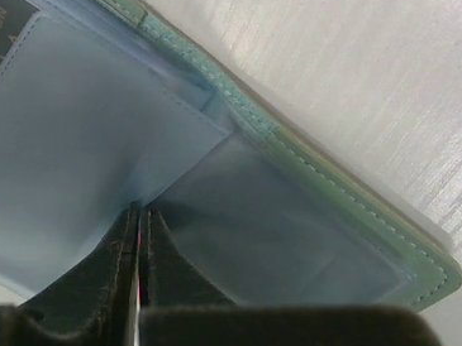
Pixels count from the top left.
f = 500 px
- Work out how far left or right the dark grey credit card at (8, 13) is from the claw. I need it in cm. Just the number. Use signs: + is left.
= 3.4
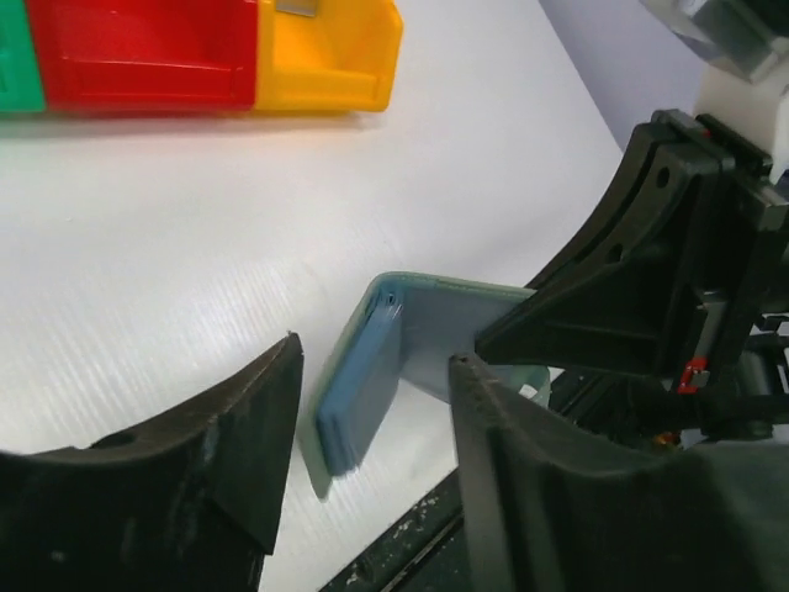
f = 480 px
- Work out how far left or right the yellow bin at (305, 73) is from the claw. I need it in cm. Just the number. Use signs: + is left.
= 6.0
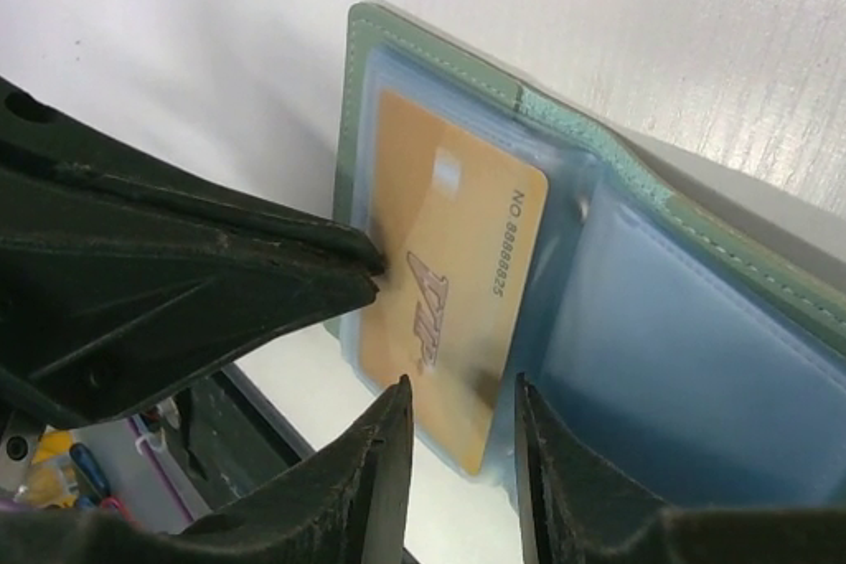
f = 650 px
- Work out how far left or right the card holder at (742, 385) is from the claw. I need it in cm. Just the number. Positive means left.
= -4.7
